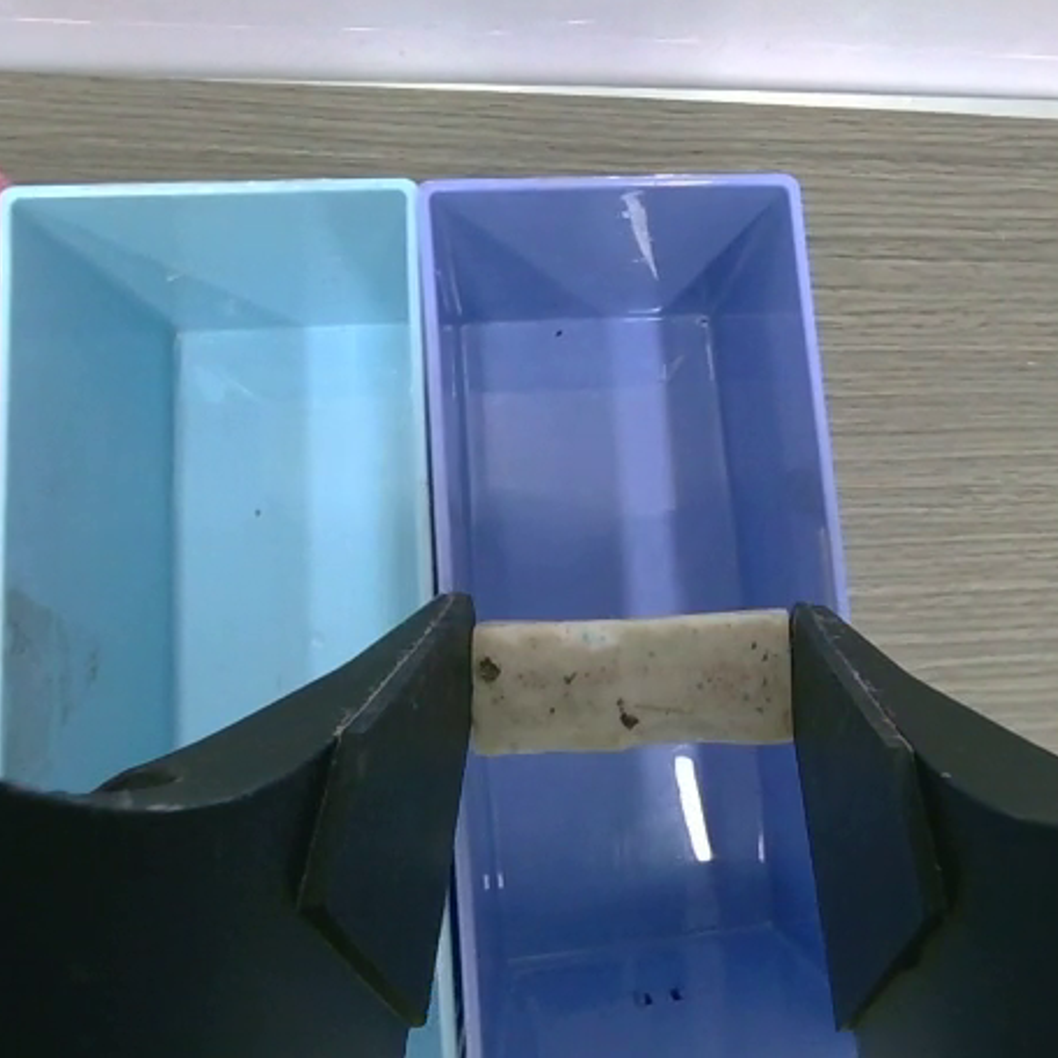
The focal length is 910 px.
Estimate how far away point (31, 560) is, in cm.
16.0
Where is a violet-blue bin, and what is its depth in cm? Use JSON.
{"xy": [613, 281], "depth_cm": 22.1}
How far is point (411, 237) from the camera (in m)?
0.171
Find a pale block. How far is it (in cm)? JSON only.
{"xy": [634, 685], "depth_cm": 13.9}
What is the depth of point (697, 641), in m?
0.139
